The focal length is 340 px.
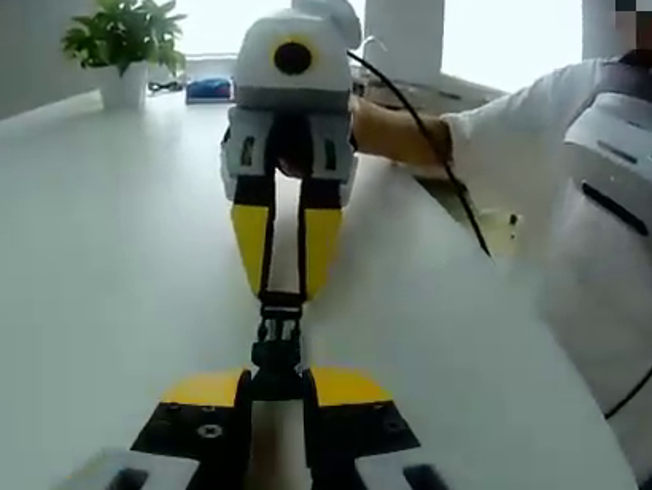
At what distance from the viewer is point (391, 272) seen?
0.709 ft

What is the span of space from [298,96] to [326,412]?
6.57 inches

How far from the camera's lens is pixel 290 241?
0.24 meters

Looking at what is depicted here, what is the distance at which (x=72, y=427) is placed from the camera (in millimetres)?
89

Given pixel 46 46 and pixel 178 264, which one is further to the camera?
pixel 46 46

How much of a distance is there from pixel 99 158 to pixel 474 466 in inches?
18.77

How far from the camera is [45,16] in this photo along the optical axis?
4.408ft

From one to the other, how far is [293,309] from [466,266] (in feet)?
0.46

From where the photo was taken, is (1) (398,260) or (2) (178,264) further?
(1) (398,260)

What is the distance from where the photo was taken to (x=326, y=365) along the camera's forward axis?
0.15 meters

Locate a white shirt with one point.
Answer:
[603,291]

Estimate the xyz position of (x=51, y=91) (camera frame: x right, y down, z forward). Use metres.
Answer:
(-1.981, -1.110, 1.658)

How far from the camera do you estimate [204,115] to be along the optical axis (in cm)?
63.7

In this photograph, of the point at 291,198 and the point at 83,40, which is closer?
the point at 291,198

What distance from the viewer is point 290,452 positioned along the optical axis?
10.6cm

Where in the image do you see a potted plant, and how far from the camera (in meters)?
[123, 37], 0.636 meters

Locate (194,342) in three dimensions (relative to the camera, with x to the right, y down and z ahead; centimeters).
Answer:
(-5.9, 4.7, 14.4)

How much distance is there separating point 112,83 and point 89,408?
0.90m

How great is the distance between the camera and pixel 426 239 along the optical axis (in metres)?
0.26
